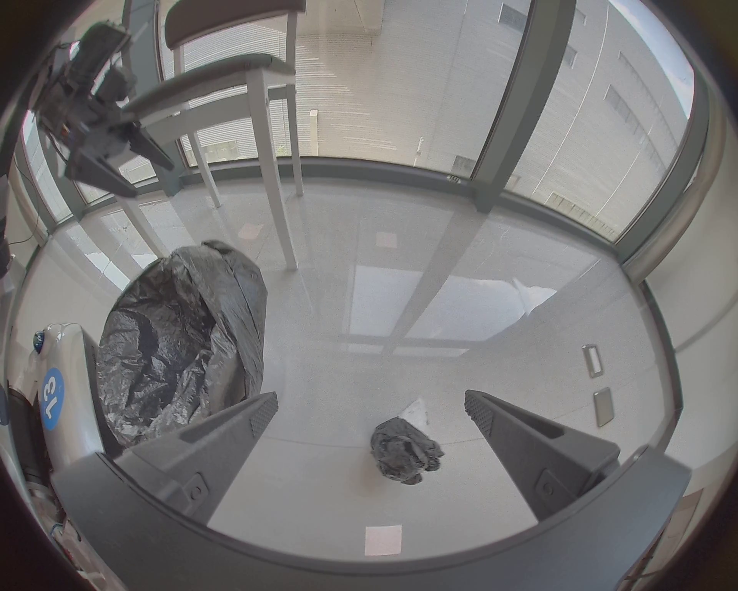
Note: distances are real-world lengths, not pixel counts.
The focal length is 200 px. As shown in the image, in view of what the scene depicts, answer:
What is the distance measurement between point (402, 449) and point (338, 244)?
1.640 ft

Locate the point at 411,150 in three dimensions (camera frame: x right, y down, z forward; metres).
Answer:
(0.183, -0.609, 0.711)

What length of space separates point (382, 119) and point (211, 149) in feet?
2.656

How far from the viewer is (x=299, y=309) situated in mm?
433

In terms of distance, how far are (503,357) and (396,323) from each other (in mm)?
277

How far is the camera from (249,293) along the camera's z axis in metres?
0.177

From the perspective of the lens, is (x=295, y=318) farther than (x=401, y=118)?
No

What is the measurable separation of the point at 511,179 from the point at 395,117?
62.1cm

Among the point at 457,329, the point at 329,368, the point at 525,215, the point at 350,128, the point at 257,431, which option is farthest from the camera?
the point at 525,215

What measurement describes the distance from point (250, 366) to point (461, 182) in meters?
0.948

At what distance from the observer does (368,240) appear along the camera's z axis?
1.878 ft

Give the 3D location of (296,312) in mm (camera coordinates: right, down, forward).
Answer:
(-159, 38, 429)

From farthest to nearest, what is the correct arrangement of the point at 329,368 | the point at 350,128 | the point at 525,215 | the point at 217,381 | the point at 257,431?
1. the point at 525,215
2. the point at 350,128
3. the point at 329,368
4. the point at 217,381
5. the point at 257,431

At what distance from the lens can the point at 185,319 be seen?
205mm

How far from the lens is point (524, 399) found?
1.152ft

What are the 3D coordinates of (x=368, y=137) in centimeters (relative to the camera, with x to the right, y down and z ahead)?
(0.2, -64.2, 67.9)

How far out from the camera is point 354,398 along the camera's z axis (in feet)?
1.131

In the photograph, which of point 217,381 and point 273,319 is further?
point 273,319

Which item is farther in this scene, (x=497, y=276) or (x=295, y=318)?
(x=497, y=276)

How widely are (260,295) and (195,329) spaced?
13.1cm

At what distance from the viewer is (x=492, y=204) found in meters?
0.701

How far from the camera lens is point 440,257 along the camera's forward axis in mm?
563

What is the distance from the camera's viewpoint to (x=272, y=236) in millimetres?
555
